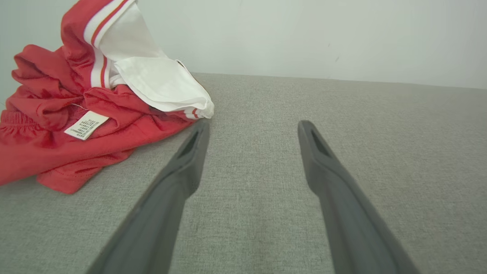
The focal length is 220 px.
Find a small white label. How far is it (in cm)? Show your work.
Position in the image: (82, 128)
Edge pixels: (73, 136), (99, 114)
Apparent size = √((99 − 73)² + (136 − 114)²) = 34 px
Actual size ≈ 3.2 cm
Depth = focal length × actual size ÷ apparent size = 220 × 3.2 ÷ 34 = 20.7 cm
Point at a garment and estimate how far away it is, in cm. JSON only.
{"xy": [72, 80], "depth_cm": 23.9}
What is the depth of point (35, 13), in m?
0.539
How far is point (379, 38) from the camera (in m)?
0.577
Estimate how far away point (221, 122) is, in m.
0.295
